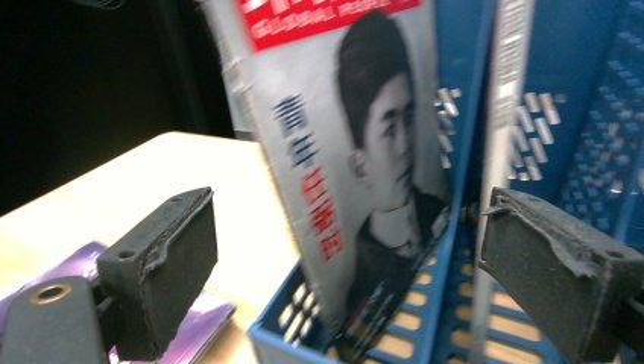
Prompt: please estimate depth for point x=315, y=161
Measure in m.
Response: Around 0.176m.

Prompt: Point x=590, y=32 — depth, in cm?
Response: It's roughly 24.0cm from the lens.

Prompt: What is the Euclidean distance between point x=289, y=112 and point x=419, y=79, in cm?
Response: Approximately 15.7cm.

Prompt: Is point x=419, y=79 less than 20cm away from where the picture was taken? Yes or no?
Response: No

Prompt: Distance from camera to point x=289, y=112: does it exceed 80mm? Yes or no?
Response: Yes

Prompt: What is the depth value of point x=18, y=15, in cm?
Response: I'd estimate 111.8cm.

